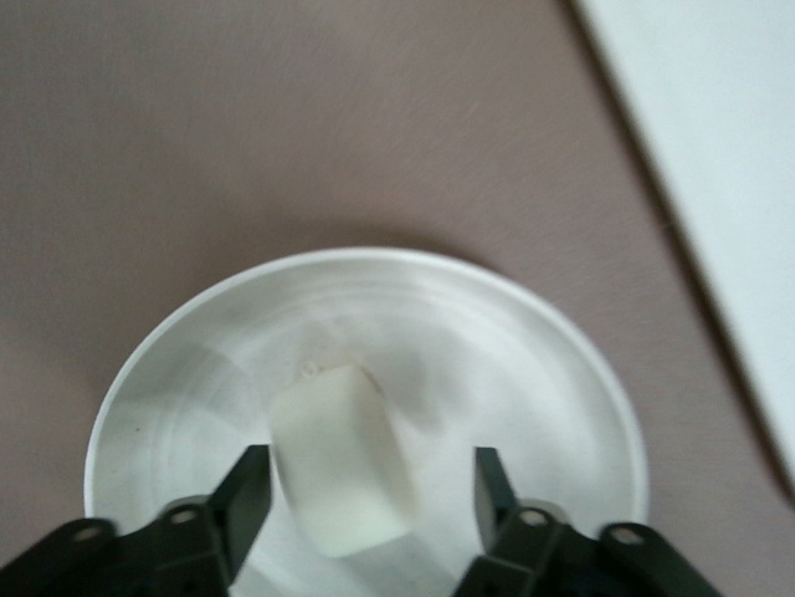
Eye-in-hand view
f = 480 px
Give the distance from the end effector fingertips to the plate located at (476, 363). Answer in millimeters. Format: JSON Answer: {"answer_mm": 58}
